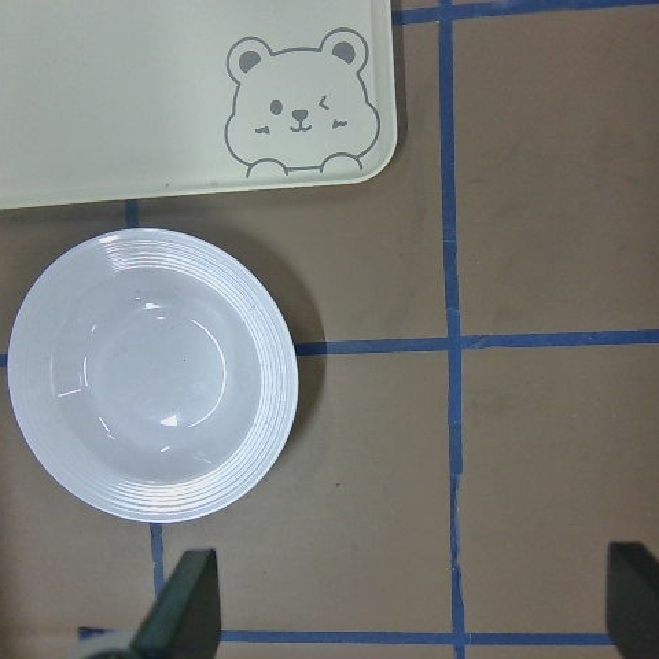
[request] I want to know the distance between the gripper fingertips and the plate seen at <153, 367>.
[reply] 389 mm.
